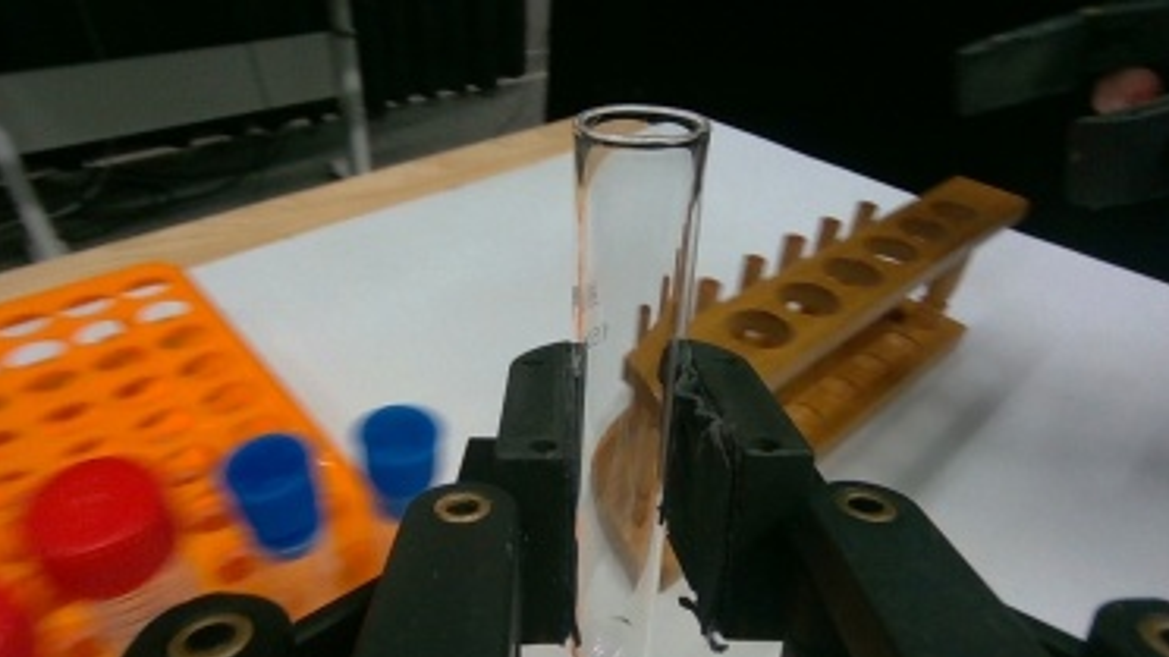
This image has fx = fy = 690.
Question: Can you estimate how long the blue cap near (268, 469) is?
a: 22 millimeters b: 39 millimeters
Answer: a

